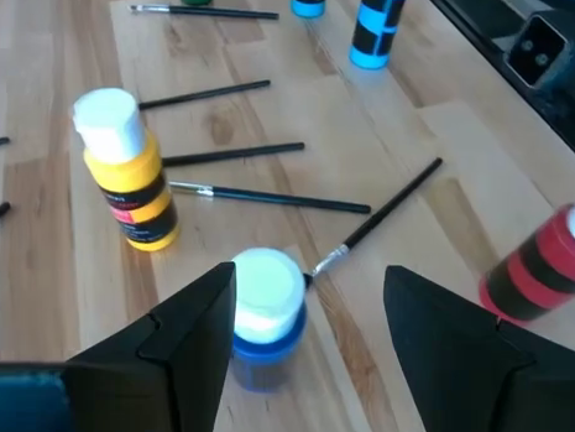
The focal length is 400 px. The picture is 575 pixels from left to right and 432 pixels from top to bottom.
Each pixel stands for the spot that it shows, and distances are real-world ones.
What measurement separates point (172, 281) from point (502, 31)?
1.235 feet

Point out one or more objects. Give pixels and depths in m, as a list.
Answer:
- white cap [266, 317]: 0.122 m
- small red-and-black bottle [564, 251]: 0.173 m

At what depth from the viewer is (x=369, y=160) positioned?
0.29m

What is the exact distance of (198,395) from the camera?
0.235 feet

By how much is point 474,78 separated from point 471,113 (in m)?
0.04

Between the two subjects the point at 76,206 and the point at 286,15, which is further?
the point at 286,15

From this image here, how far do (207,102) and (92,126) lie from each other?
162 mm

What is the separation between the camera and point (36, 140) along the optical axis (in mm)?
284

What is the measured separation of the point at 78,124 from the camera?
165 mm

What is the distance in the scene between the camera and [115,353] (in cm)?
6.0

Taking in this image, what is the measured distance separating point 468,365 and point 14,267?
251 millimetres

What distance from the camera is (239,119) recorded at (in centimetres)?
30.5

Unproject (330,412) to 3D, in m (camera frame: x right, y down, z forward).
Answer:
(0.021, 0.098, 0.198)

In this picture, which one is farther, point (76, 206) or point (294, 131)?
point (294, 131)

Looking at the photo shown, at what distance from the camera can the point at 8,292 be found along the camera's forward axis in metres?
0.22

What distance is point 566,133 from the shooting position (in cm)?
31.4

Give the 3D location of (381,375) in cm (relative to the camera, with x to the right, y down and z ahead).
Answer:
(4.9, 8.3, 20.9)

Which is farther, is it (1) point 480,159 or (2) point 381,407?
(1) point 480,159
